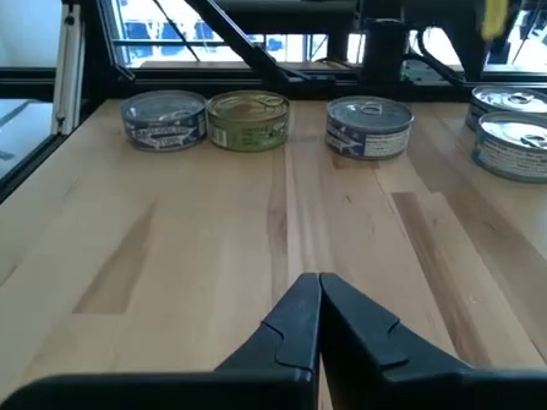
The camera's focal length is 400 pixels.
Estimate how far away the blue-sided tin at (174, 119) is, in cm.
37.5
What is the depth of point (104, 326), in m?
0.218
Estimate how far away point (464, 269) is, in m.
0.261
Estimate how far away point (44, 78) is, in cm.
50.9
